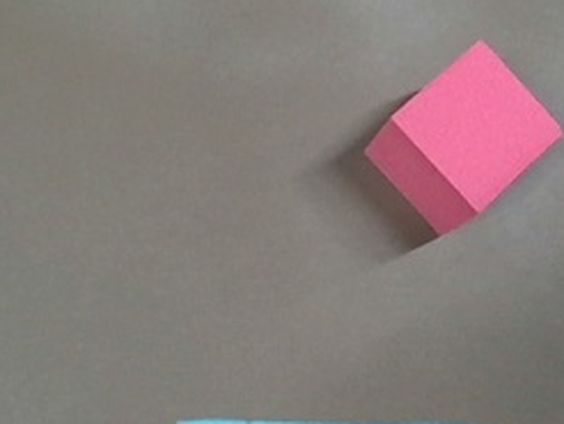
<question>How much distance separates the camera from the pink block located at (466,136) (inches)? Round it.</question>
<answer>approx. 16 inches</answer>
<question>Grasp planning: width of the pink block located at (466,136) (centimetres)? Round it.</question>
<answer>approx. 8 centimetres</answer>
